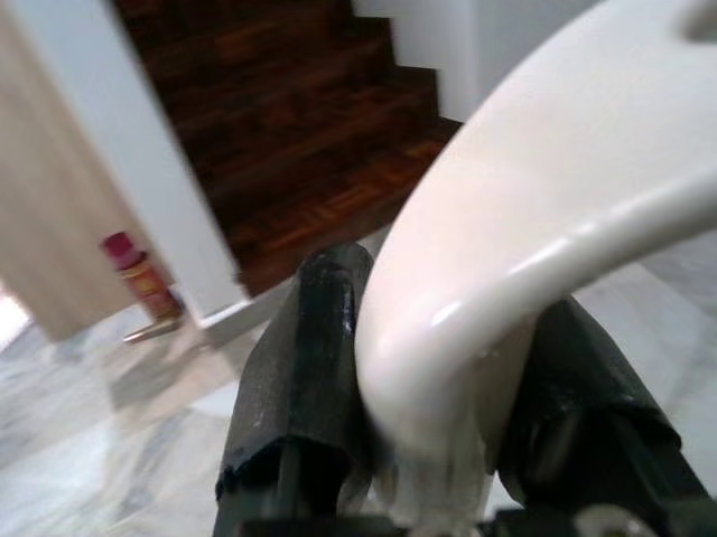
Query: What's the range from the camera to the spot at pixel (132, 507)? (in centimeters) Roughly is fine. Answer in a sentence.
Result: From where the picture was taken, the spot at pixel (132, 507) is about 94 cm away.
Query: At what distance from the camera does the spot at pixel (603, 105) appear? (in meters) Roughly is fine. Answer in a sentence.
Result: The range from the camera to the spot at pixel (603, 105) is 0.06 m.
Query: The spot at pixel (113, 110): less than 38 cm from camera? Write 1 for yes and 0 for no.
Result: 0
